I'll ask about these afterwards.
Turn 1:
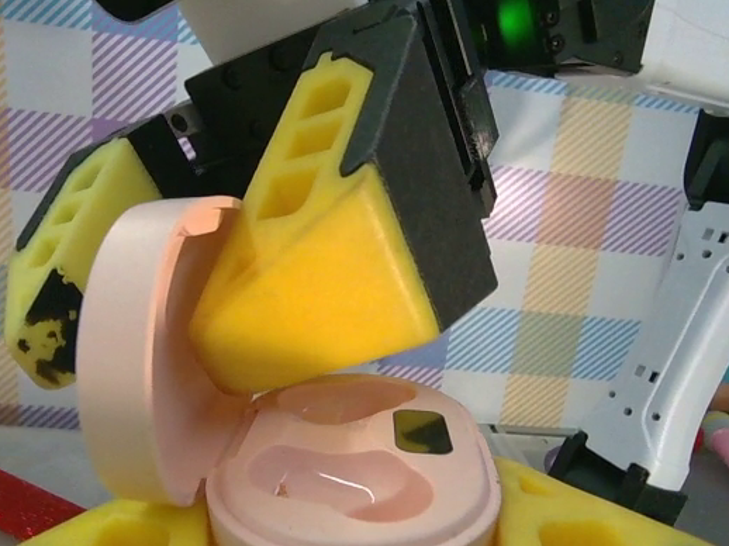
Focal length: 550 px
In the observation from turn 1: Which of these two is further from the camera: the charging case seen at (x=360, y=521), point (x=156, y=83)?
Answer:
point (x=156, y=83)
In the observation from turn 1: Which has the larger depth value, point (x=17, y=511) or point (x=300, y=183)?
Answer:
point (x=17, y=511)
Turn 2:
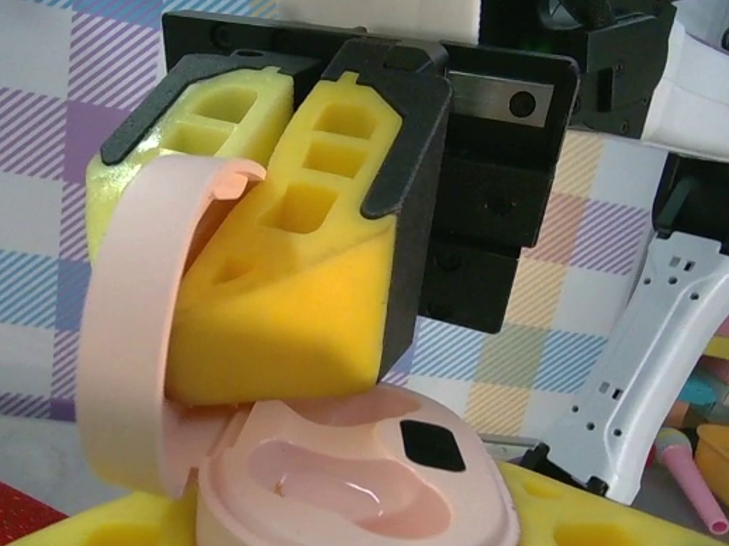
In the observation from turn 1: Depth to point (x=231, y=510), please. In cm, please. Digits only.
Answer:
6.4
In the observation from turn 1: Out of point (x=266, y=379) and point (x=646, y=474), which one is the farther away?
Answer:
point (x=646, y=474)
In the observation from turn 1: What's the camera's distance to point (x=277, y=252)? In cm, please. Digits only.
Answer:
7.9
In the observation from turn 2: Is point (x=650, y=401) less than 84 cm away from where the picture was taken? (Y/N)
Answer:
Y
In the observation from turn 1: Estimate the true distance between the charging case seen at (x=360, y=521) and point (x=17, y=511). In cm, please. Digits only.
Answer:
49.0
